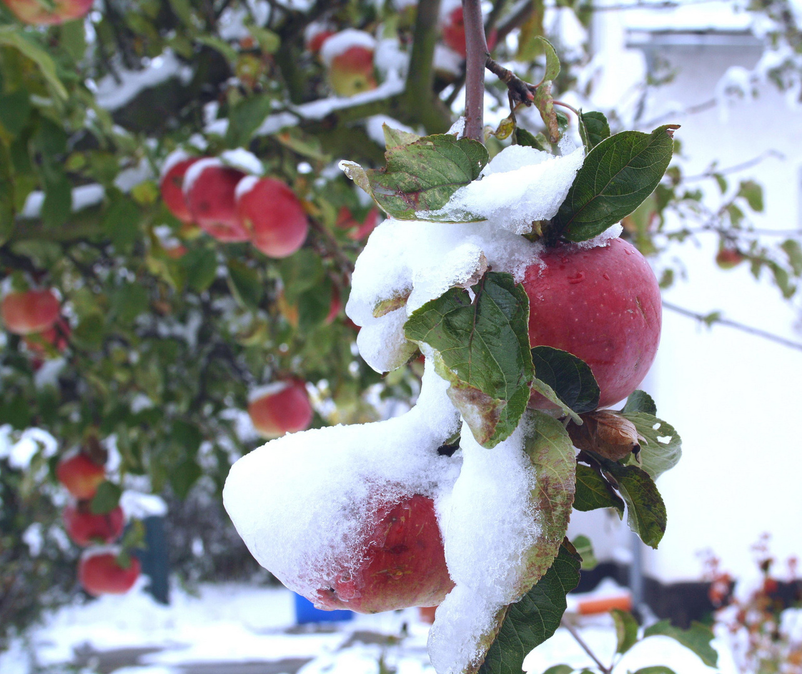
The apple with water droplets seen at (598, 312) is roughly 3 in across.
The distance from the camera to the green leaf seen at (548, 490) is 16 in.
Measured along its longest side, the green leaf seen at (548, 490) is about 3 in.
Seen from the camera, the apple with water droplets seen at (598, 312) lies at a depth of 18 in.
